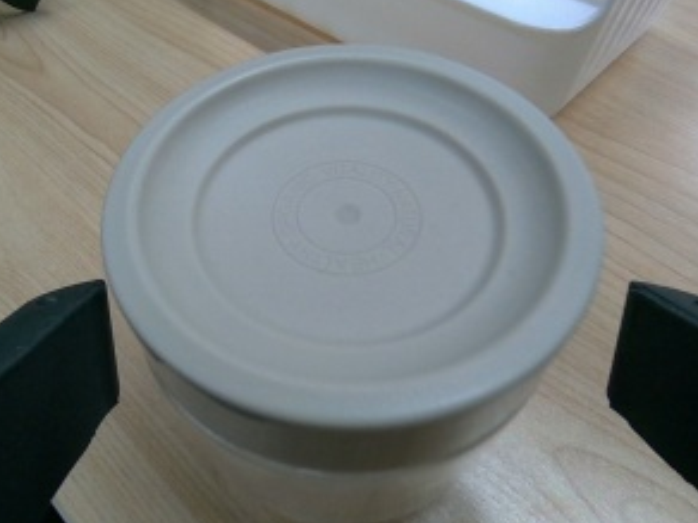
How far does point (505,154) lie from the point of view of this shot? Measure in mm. Somewhere near 93 millimetres.
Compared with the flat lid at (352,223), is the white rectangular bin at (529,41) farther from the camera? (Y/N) Y
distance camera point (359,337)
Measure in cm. Approximately 7.6 centimetres.
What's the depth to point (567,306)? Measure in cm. It's roughly 7.3 centimetres from the lens.
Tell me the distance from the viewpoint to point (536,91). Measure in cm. The camera is 19.4 centimetres from point (536,91).
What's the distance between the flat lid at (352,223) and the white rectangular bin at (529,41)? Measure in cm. It's about 12.5 centimetres.
